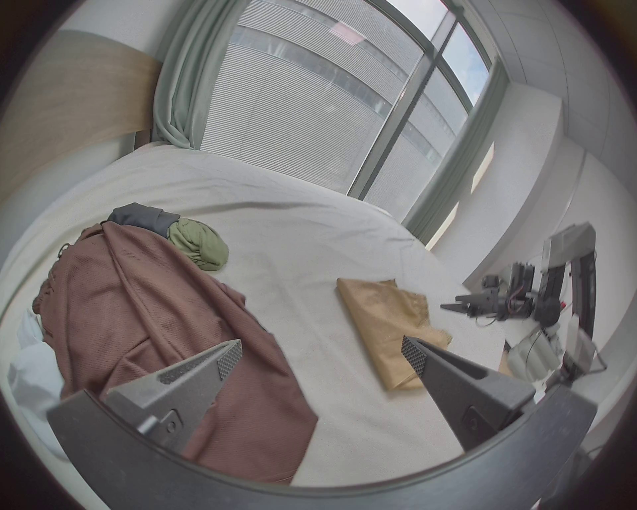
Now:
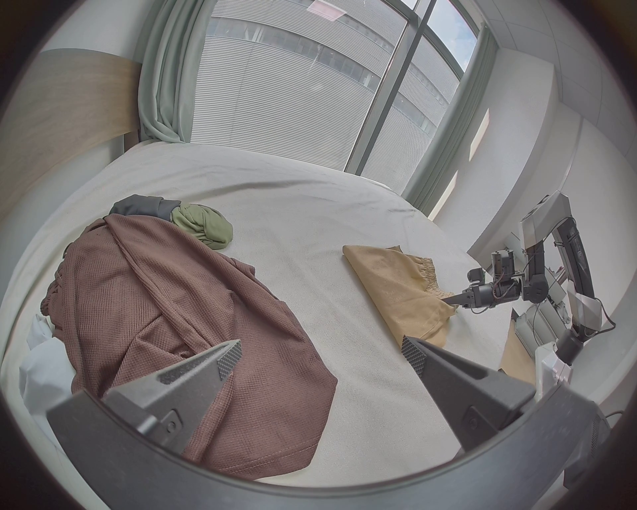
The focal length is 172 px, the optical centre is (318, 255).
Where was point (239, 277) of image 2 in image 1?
[229, 305]
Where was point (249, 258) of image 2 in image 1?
[242, 284]
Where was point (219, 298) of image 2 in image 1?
[207, 326]
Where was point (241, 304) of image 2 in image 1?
[229, 333]
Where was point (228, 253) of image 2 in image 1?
[221, 277]
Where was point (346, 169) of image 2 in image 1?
[350, 193]
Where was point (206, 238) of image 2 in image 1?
[201, 258]
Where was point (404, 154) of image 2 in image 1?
[407, 182]
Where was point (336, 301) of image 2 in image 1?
[325, 335]
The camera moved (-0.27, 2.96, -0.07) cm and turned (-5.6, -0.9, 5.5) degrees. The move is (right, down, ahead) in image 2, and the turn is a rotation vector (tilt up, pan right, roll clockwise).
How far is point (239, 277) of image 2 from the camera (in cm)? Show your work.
Same point in image 1: (229, 305)
Lens distortion: too large to triangulate
Depth by eye ≈ 22.4 cm
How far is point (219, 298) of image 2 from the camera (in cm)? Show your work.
Same point in image 1: (207, 326)
Lens distortion: too large to triangulate
Depth by eye ≈ 19.9 cm
